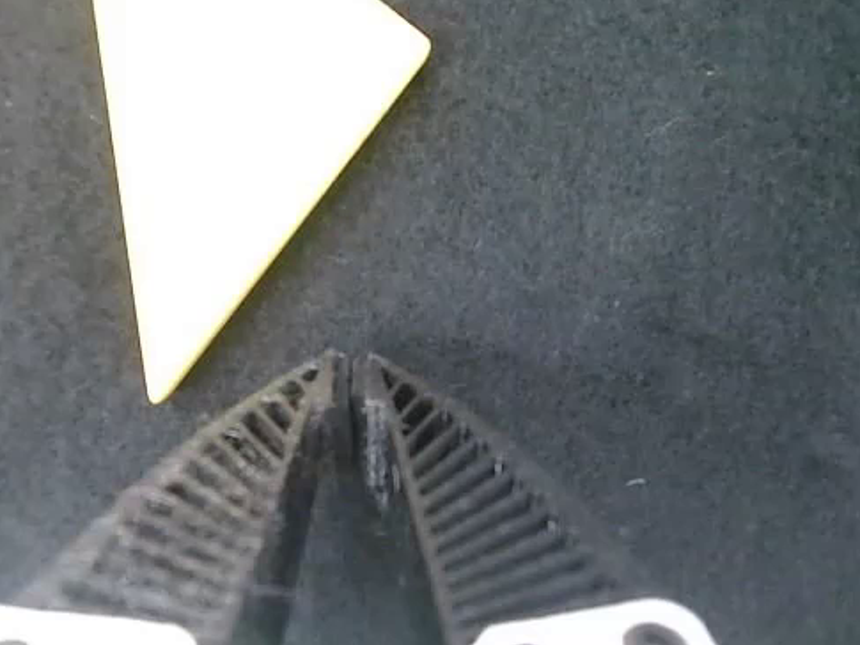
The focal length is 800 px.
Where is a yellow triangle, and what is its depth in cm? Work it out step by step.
Pixel: (215, 85)
Edge pixels: (111, 129), (403, 88)
Span in pixels = √((403 − 111)² + (129 − 88)²) = 295 px
Real span ≈ 5.4 cm
Distance from the camera = focal length × real span ÷ span in pixels = 800 × 5.4 ÷ 295 = 14.6 cm
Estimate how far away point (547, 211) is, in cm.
15.4
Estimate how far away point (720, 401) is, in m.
0.157
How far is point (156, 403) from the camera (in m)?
0.152
